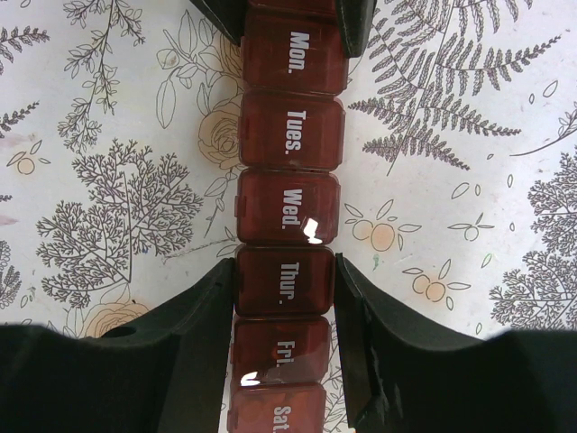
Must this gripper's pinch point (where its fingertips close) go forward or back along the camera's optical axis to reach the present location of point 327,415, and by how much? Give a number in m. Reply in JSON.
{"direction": "forward", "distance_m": 0.021}

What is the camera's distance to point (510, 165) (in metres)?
0.160

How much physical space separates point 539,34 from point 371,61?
7.5 cm

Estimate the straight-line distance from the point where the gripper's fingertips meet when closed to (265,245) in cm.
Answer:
1.7

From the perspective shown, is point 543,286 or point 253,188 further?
point 543,286

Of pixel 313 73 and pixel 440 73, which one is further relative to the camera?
pixel 440 73

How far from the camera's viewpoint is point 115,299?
16.2 cm

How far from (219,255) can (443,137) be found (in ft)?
0.373

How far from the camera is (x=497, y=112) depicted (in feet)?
0.515

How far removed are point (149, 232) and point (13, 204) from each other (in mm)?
61

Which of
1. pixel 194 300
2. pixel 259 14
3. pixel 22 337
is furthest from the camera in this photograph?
pixel 259 14

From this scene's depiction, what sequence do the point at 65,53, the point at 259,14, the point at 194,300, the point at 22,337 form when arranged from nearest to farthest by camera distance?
1. the point at 22,337
2. the point at 194,300
3. the point at 259,14
4. the point at 65,53

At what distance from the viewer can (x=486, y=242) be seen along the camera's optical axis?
163 mm

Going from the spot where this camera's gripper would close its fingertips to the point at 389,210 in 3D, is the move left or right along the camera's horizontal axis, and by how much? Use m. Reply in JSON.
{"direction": "right", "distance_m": 0.047}

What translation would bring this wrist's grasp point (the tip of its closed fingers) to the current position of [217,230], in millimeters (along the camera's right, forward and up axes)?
(-31, 10, 15)

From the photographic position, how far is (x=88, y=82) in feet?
0.496

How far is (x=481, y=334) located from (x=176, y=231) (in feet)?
0.497

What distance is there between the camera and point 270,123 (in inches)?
5.08

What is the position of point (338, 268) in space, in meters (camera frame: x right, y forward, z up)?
(0.019, 0.135, -0.018)

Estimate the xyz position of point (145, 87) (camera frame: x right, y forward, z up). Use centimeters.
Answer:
(-6.2, 15.2, 5.8)

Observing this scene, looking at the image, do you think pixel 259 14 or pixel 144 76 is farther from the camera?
pixel 144 76

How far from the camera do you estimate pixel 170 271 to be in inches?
6.33

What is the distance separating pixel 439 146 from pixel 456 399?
132 millimetres

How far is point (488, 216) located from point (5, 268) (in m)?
0.221

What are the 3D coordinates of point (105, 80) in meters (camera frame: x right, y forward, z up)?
(-0.079, 0.151, 0.060)

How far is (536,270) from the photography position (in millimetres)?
165

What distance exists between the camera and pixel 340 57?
0.130 m
